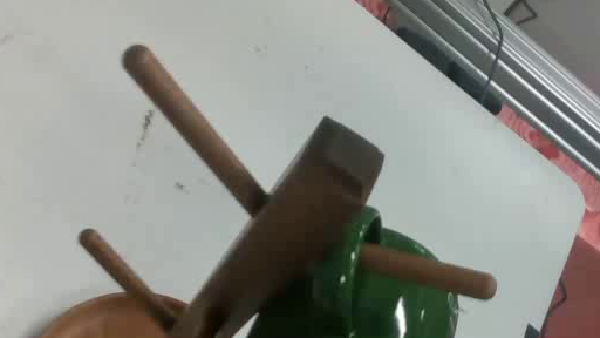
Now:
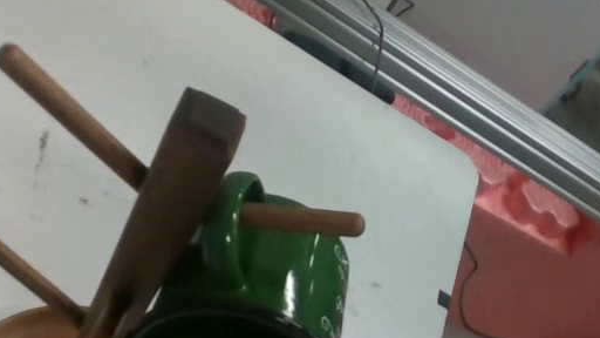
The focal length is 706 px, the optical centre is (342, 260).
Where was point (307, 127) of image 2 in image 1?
[412, 135]
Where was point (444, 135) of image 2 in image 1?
[547, 153]
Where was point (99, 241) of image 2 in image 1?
[190, 230]
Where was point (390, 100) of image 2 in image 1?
[496, 111]
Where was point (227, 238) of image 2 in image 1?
[342, 279]
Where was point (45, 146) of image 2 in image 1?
[148, 125]
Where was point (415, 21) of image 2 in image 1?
[535, 32]
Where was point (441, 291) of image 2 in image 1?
[529, 325]
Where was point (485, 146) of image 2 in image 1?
[592, 171]
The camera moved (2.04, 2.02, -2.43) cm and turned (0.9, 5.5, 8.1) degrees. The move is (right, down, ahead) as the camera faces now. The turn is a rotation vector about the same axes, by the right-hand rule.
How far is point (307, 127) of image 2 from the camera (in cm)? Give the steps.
Match in image 1: (412, 135)
Lens distortion: small
With the camera's turn undone = (412, 135) rotated by (-0.9, -5.5, -8.1) degrees = (327, 143)
Shift in x = 327 - 307 = 20 px
Pixels from centre = 327 - 342 = -15 px
Depth = (focal length · move right - pixels from centre · move ahead) / shift = (706 · 2.04 - (-15) · (-2.43)) / 20 = (1440.24 - 36.45) / 20 = 1403.79 / 20 = 70.2 cm
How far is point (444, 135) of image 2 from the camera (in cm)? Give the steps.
Match in image 1: (547, 153)
Lens distortion: small
With the camera's turn undone = (547, 153) rotated by (-0.9, -5.5, -8.1) degrees = (459, 144)
Shift in x = 459 - 444 = 15 px
Pixels from centre = 459 - 342 = 117 px
Depth = (focal length · move right - pixels from centre · move ahead) / shift = (706 · 2.04 - 117 · (-2.43)) / 15 = (1440.24 - (-284.31)) / 15 = 1724.55 / 15 = 115.0 cm
